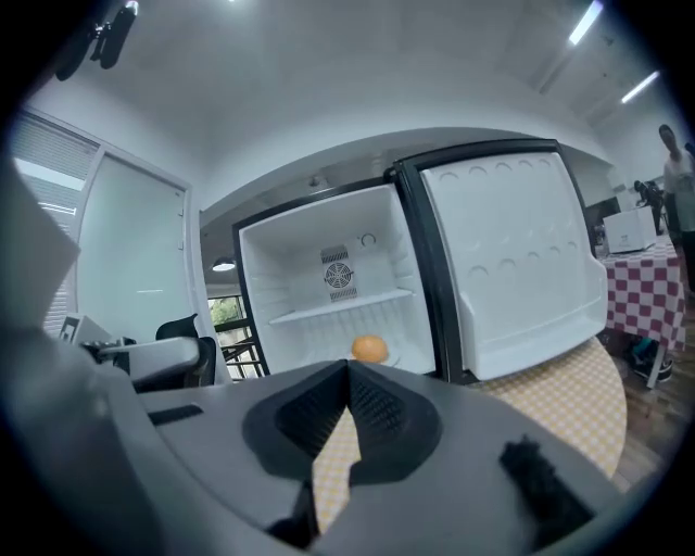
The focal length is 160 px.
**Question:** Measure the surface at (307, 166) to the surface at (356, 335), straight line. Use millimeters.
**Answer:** 1465mm

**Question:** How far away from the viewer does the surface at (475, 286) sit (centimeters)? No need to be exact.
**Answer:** 24cm

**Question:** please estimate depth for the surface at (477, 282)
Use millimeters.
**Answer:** 237mm

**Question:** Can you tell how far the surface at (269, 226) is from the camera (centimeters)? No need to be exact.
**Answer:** 36cm

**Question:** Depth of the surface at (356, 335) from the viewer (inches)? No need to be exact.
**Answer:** 21in

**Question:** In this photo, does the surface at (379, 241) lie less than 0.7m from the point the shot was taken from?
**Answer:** Yep

